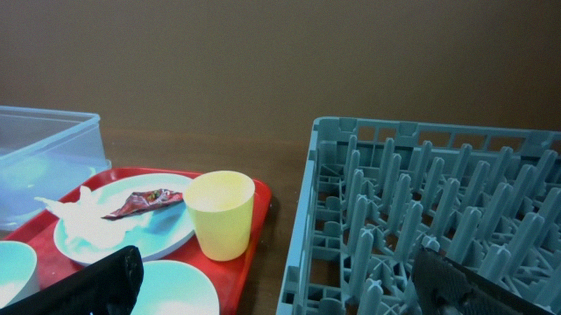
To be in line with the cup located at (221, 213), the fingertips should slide 6 centimeters to the left.
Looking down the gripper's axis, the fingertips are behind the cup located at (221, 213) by 16 centimeters.
